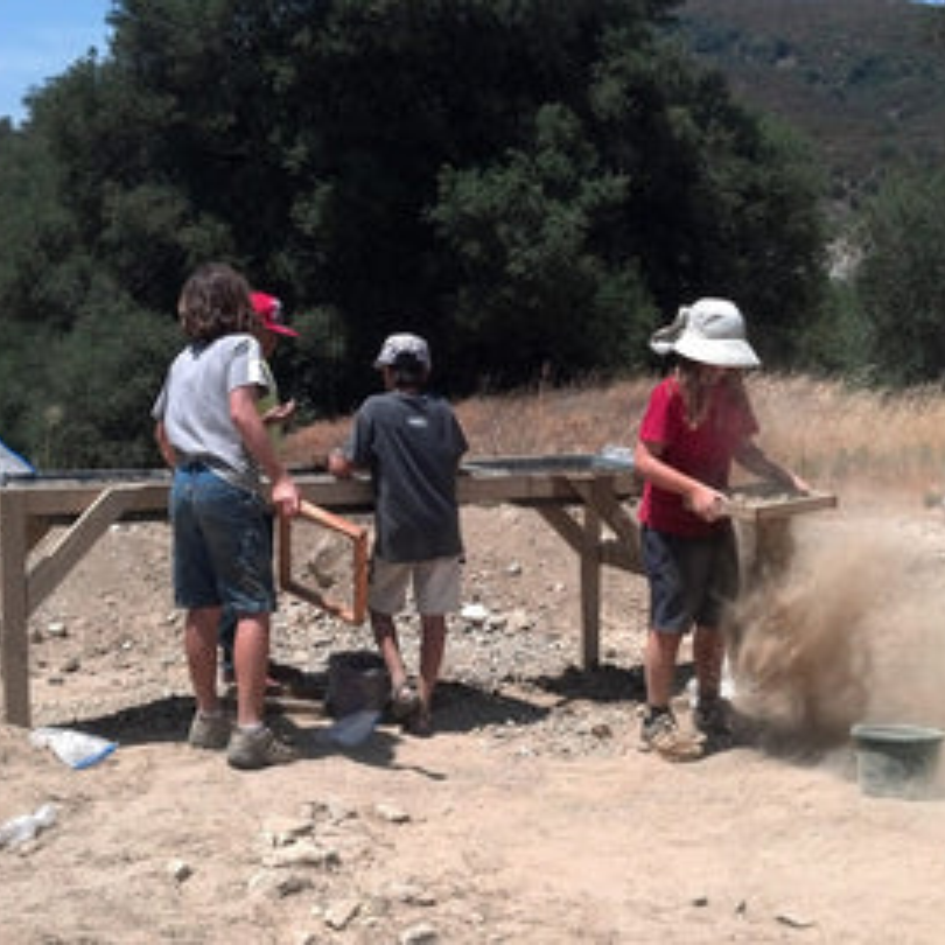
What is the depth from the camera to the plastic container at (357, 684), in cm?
681.2
